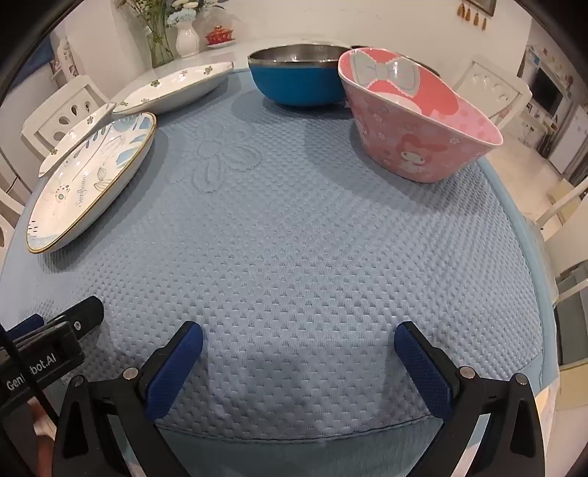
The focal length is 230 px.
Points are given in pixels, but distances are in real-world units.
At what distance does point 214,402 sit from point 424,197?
6.02 inches

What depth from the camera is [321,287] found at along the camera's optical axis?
95mm

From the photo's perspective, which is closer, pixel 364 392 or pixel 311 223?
pixel 364 392

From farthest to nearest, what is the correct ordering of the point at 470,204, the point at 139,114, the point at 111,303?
1. the point at 139,114
2. the point at 470,204
3. the point at 111,303

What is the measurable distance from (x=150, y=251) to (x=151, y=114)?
15.4 cm

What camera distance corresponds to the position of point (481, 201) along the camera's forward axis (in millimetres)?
120

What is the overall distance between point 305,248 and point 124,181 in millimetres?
140

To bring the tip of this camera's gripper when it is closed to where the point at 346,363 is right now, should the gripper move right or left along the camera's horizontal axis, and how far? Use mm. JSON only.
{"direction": "right", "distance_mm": 18}

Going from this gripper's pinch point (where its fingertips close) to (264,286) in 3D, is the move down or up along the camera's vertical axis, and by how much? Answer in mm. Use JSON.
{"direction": "up", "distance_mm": 25}

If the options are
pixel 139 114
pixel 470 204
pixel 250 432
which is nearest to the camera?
pixel 250 432

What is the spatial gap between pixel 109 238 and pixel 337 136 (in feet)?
0.572

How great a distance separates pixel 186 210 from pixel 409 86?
0.221m

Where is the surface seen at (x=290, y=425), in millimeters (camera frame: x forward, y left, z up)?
(69, 2, -62)

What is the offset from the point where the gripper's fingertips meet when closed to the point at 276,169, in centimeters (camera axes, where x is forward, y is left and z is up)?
(0.1, 1.3, 9.2)

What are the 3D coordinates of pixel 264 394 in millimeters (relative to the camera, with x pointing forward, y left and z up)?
(75, 12, -51)

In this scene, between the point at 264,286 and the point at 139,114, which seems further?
the point at 139,114

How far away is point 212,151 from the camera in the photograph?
143 mm

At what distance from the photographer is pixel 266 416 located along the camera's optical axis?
70 millimetres

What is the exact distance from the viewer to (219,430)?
6.6 centimetres

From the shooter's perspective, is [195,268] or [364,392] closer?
[364,392]

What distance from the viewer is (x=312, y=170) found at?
129 mm

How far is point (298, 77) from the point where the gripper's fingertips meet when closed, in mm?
187

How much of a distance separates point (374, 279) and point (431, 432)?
0.076m

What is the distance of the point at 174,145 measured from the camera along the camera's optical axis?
0.153 metres

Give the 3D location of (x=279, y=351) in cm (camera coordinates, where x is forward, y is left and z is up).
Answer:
(8.3, 0.6, -3.5)

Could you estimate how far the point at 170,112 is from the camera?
19.1cm

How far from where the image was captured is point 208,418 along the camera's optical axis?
0.068 m
